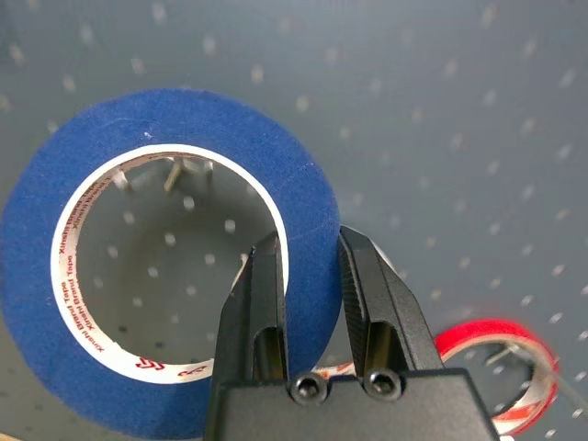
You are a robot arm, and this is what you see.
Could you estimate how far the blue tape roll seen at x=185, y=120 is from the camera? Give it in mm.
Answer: Roughly 120 millimeters.
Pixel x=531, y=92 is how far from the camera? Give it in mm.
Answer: Roughly 175 millimeters.
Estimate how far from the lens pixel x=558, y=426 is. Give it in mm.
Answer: Roughly 242 millimeters.
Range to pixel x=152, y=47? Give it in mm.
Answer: Roughly 170 millimeters.
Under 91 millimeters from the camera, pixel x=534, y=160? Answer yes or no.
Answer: No.
